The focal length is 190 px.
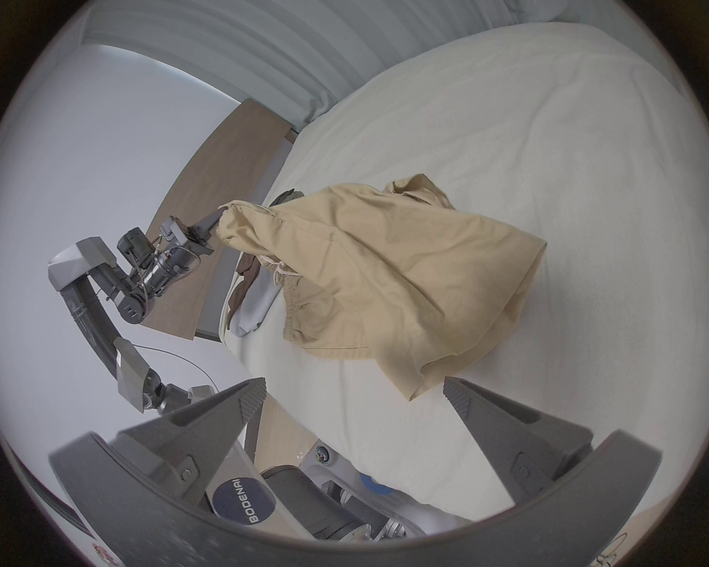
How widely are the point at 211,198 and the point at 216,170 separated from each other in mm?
169

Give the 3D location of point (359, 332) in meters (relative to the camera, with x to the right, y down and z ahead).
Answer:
(0.008, 0.065, 0.255)

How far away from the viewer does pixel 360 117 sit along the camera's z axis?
0.543 m

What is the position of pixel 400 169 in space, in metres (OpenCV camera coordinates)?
(0.084, -0.209, 0.313)

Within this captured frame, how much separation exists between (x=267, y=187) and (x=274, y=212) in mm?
984

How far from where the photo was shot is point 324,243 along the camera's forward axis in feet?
0.829

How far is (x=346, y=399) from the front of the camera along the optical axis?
238 mm

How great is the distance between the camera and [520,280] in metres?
0.121

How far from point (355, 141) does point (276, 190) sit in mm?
536

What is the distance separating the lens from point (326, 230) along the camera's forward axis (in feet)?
0.819

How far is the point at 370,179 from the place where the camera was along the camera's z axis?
1.190ft

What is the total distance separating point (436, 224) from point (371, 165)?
11.43 inches

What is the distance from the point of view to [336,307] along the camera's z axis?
0.975ft

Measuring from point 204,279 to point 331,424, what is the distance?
0.920 m

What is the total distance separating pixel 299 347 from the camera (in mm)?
340

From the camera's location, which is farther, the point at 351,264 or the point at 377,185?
the point at 377,185

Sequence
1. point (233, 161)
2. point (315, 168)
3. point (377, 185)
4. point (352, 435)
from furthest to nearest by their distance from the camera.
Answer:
1. point (233, 161)
2. point (315, 168)
3. point (377, 185)
4. point (352, 435)

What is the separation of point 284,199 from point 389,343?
59.1 cm

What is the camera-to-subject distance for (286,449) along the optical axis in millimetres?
868

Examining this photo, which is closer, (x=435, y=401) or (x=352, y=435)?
(x=435, y=401)

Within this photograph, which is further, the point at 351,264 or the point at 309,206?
the point at 309,206

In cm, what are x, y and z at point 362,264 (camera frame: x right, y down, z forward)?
(0.9, -2.0, 19.1)

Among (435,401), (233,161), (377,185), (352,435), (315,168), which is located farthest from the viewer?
(233,161)
